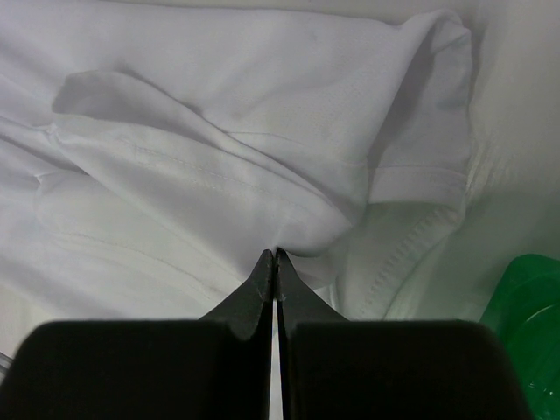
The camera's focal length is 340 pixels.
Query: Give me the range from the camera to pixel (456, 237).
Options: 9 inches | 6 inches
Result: 6 inches
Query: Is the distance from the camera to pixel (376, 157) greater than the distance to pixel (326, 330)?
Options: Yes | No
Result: Yes
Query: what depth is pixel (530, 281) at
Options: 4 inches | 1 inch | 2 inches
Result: 4 inches
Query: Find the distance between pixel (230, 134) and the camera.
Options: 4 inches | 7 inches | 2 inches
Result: 7 inches
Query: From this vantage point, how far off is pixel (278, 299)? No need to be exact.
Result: 4 inches
